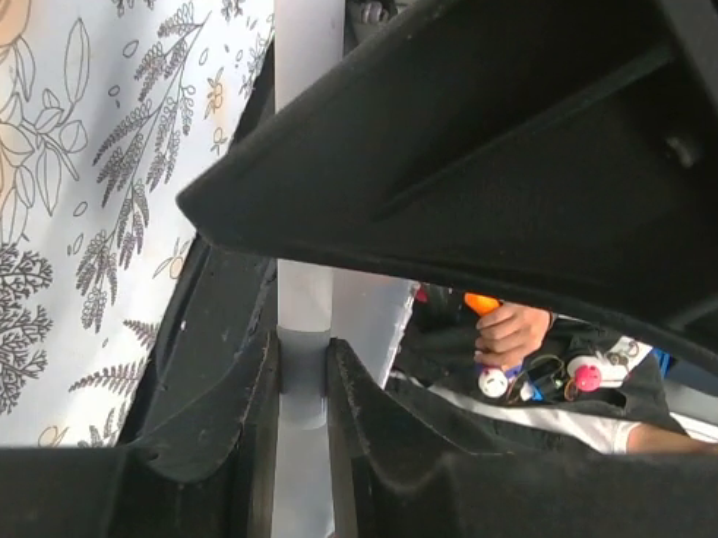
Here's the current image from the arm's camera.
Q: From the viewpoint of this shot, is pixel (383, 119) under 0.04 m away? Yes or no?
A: no
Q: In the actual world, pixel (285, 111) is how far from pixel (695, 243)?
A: 6.8 cm
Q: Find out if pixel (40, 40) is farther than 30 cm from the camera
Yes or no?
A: no
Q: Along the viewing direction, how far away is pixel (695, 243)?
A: 9.5 cm
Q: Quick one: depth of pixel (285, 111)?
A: 9.2 cm
